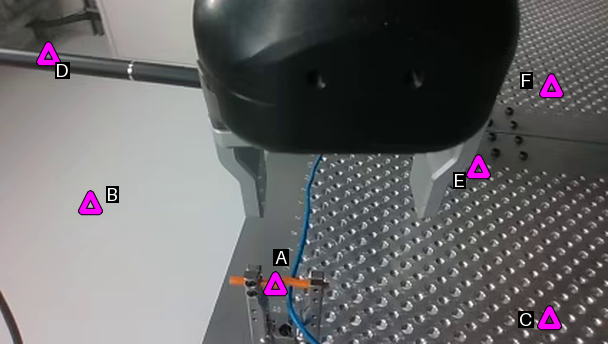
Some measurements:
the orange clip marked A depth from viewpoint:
18 centimetres
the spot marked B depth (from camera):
135 centimetres
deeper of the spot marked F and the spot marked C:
the spot marked F
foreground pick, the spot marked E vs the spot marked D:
the spot marked E
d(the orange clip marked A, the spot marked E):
37 centimetres
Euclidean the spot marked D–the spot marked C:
75 centimetres
